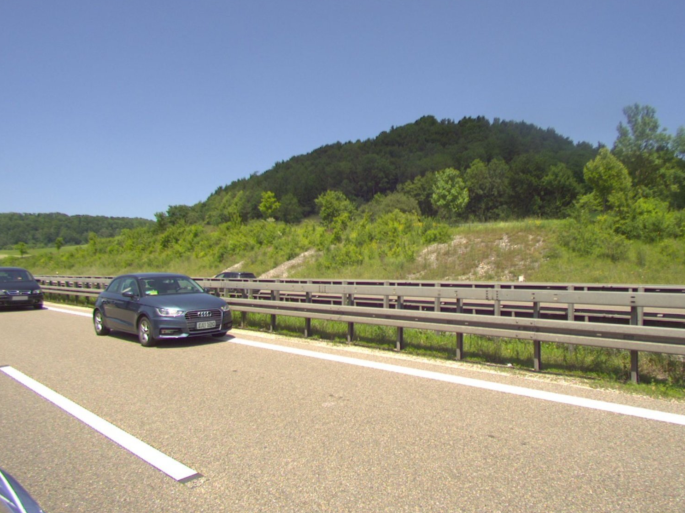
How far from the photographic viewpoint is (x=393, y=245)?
4272 cm

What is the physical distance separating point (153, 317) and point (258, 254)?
51657 mm

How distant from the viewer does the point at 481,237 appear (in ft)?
131

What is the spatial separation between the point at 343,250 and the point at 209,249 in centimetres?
3040

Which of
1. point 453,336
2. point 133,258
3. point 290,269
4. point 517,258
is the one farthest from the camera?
point 133,258

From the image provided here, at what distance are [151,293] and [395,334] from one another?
579 centimetres

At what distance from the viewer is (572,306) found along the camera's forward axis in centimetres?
725

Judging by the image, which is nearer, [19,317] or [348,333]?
[348,333]

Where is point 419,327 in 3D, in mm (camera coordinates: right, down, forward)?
(1317, 1172, 7736)

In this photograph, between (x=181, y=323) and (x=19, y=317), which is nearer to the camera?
(x=181, y=323)

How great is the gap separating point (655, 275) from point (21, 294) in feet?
98.3

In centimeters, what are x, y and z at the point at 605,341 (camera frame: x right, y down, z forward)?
(336, 105, 564)

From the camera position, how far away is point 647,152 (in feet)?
161

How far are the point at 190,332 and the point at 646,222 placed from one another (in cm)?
2972

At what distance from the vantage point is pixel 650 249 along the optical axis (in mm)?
27341

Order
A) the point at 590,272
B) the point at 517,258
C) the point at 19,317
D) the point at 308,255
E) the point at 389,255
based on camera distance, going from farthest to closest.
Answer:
the point at 308,255, the point at 389,255, the point at 517,258, the point at 590,272, the point at 19,317

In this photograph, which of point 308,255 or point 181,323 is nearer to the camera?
point 181,323

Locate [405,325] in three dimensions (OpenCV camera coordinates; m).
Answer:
(1.10, 1.18, 7.95)

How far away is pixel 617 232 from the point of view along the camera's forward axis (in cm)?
2996

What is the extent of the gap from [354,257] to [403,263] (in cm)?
605

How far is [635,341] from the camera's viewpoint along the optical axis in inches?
215

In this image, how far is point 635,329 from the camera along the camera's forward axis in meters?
5.45

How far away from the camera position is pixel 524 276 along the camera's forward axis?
29222 millimetres
